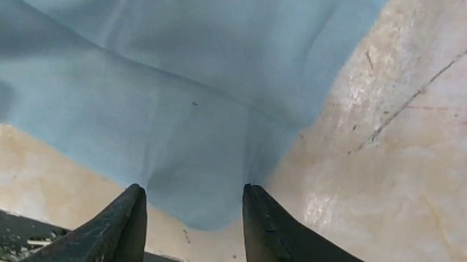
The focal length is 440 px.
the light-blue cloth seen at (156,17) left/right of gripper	Left
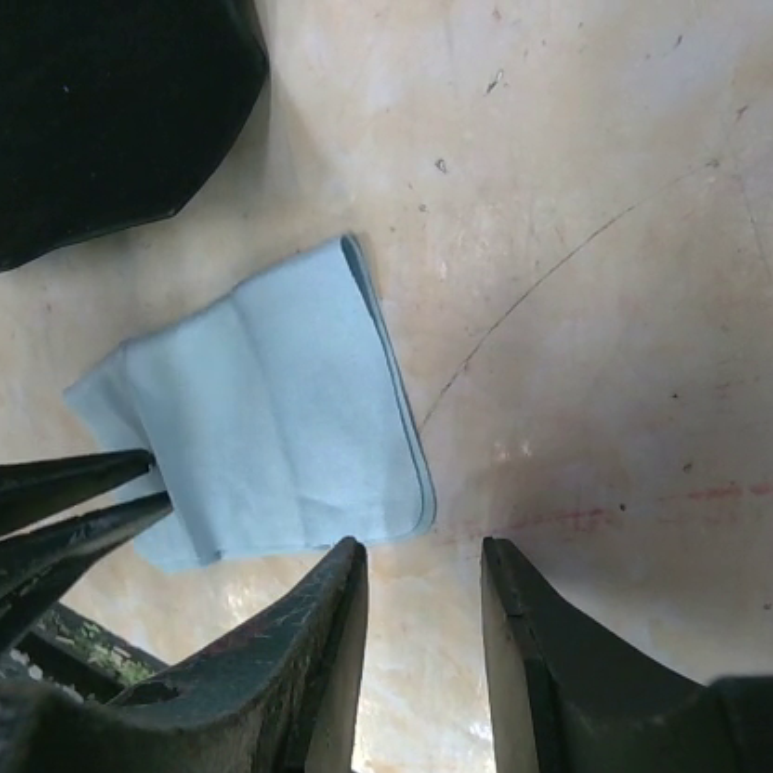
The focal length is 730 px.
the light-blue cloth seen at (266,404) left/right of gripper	Left
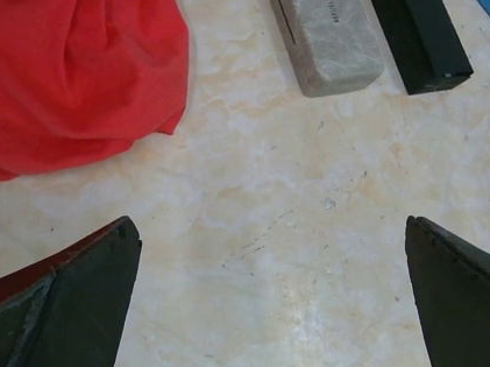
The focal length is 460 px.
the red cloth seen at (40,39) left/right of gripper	Left
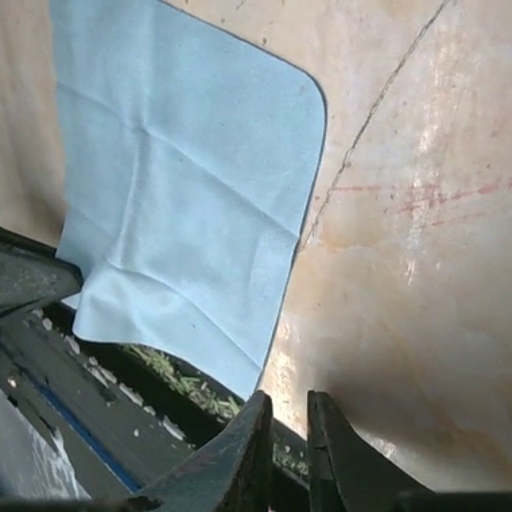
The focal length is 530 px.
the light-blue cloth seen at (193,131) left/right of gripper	Left
